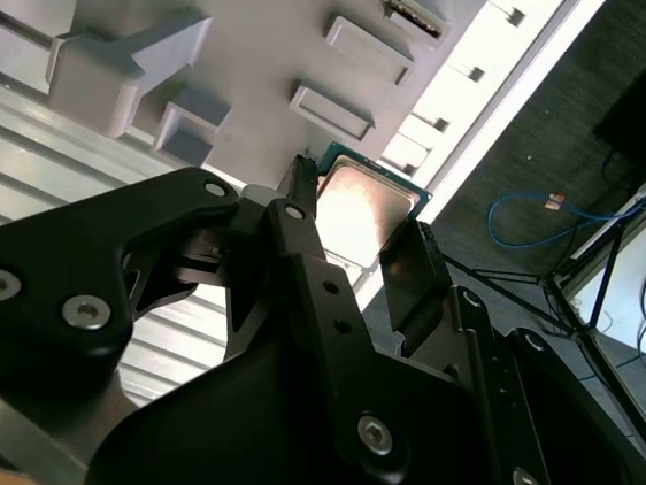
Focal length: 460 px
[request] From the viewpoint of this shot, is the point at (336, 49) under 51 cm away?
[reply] yes
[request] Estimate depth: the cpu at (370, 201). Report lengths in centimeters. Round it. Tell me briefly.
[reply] Looking through the camera, the cpu at (370, 201) is about 15 cm away.
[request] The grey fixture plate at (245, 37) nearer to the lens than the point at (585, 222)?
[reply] yes
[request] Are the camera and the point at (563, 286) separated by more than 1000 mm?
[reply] yes
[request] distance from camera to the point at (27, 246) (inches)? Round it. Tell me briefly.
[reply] From the lens, the point at (27, 246) is about 3 in away.
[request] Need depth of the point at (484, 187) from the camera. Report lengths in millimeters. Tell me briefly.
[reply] The point at (484, 187) sits 1266 mm from the camera.
